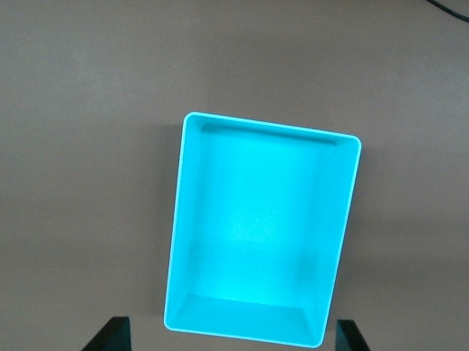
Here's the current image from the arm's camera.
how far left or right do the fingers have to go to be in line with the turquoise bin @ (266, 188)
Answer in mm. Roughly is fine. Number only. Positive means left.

-27

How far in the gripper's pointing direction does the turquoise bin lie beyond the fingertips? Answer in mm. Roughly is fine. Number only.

414

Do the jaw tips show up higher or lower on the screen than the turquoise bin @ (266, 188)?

lower

